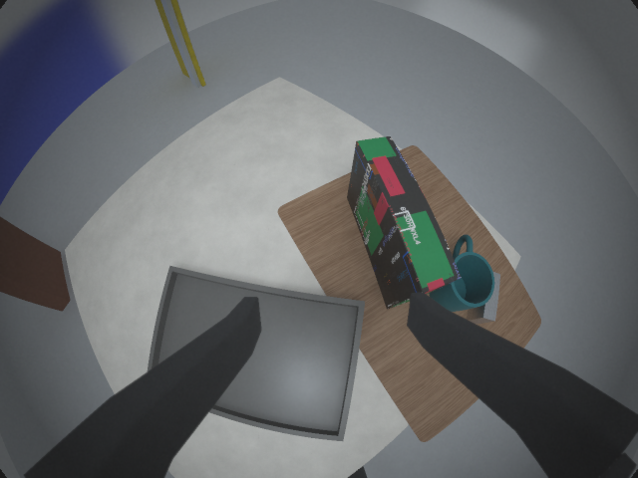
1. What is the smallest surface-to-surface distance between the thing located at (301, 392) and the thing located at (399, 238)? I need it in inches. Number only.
1.2
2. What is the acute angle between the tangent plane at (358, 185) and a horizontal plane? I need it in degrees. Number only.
90
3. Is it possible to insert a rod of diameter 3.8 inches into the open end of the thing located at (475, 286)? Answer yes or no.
no
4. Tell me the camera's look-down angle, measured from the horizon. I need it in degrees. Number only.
68
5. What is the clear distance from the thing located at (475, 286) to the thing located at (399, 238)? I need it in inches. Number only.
0.8
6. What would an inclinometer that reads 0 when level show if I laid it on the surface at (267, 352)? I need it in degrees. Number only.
0
